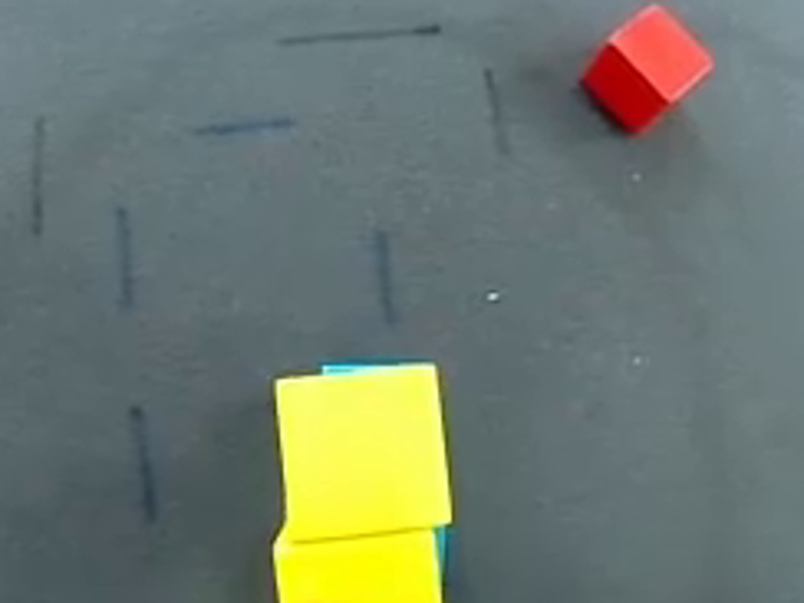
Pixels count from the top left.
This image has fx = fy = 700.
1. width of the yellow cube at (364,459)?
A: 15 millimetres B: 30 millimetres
B
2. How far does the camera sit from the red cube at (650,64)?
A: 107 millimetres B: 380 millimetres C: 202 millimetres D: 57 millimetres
C
